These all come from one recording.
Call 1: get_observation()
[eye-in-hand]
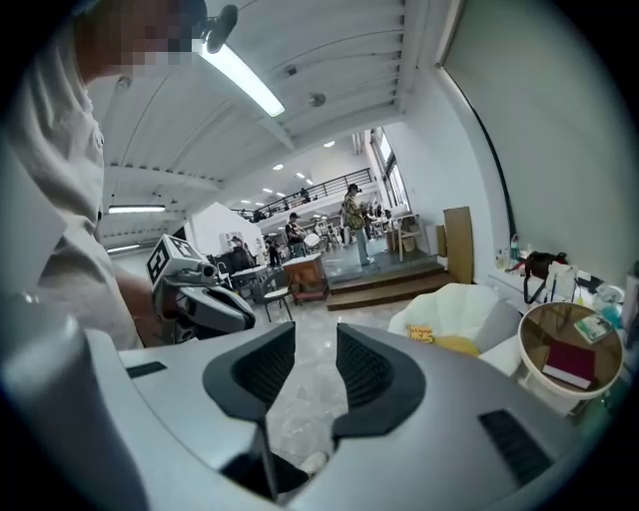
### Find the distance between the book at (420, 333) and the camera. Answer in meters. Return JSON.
{"answer_m": 0.81}

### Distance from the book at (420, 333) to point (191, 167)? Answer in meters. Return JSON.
{"answer_m": 3.76}

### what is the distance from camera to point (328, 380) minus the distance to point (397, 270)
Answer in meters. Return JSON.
{"answer_m": -1.29}

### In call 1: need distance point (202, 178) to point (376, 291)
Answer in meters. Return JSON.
{"answer_m": 3.84}

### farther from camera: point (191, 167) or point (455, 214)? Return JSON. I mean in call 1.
{"answer": "point (191, 167)"}

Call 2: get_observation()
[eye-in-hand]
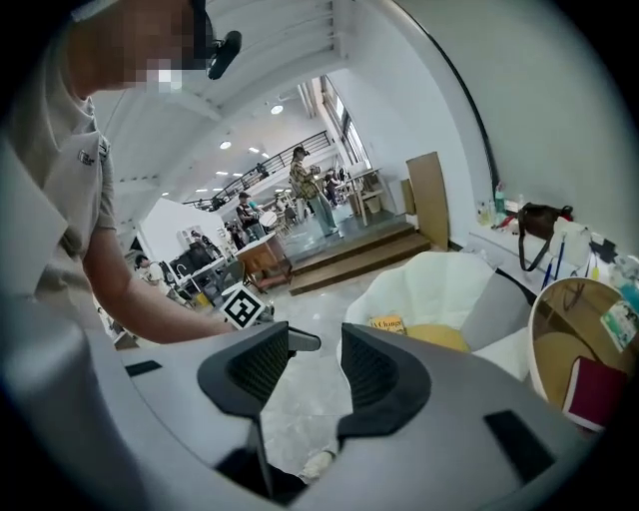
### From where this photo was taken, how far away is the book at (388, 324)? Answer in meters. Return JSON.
{"answer_m": 0.67}

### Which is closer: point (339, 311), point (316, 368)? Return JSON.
{"answer": "point (316, 368)"}

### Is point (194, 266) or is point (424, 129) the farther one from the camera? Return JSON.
{"answer": "point (194, 266)"}

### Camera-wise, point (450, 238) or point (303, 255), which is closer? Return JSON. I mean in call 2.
{"answer": "point (450, 238)"}

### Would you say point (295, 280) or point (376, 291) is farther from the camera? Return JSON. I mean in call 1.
{"answer": "point (295, 280)"}

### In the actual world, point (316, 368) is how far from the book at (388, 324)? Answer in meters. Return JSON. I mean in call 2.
{"answer_m": 0.62}

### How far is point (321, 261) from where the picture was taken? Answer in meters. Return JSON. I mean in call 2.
{"answer_m": 2.05}

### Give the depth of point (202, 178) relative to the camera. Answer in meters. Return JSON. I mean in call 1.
{"answer_m": 2.44}

